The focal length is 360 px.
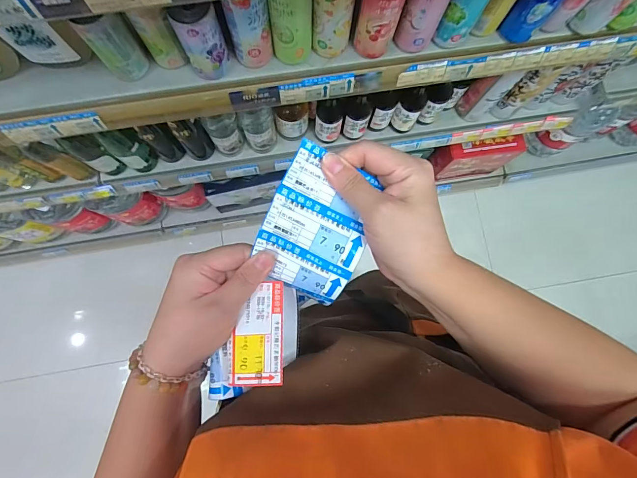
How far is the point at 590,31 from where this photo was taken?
1.816 ft

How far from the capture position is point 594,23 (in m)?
0.539

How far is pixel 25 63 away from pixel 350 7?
1.595 feet

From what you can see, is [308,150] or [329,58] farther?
[329,58]

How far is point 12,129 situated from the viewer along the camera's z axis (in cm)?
52.9

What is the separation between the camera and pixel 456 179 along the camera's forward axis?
120.4 centimetres

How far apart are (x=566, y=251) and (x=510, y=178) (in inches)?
24.71

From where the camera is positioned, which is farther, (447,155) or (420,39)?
(447,155)

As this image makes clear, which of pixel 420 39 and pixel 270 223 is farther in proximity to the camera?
pixel 420 39

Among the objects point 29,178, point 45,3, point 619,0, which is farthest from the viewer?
point 29,178

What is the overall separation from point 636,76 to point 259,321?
1051 millimetres

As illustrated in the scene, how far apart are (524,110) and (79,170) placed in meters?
1.036

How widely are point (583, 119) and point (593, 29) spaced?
64.9cm

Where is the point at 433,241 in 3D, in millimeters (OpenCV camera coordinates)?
(81, 2, 254)

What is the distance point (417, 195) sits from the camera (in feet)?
0.832

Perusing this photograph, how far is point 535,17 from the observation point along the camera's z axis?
503mm

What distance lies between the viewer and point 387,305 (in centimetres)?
46.4

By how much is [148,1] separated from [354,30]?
28.8 cm

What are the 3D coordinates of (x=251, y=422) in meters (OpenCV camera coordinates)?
(-0.050, 0.137, 0.269)

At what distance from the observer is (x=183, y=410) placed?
30.2 cm

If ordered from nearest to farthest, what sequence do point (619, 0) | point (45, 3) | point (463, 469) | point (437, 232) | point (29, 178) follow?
point (463, 469)
point (437, 232)
point (45, 3)
point (619, 0)
point (29, 178)

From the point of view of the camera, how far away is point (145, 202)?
1.012 m

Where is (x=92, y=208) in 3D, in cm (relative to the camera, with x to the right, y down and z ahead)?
(-64.8, -8.8, 102.8)
